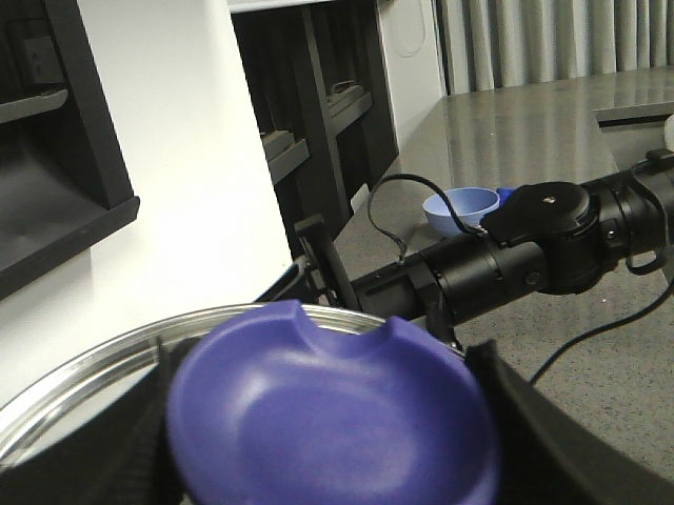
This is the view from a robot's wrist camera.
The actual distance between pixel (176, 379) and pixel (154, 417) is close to 0.7 centimetres.
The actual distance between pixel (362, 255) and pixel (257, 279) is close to 27.8 centimetres.
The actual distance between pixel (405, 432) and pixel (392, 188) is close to 130.5 centimetres.
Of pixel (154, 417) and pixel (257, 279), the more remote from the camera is pixel (257, 279).
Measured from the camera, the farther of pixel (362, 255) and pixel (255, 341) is pixel (362, 255).
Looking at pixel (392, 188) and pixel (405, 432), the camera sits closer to pixel (405, 432).
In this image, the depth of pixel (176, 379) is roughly 8.5 centimetres.
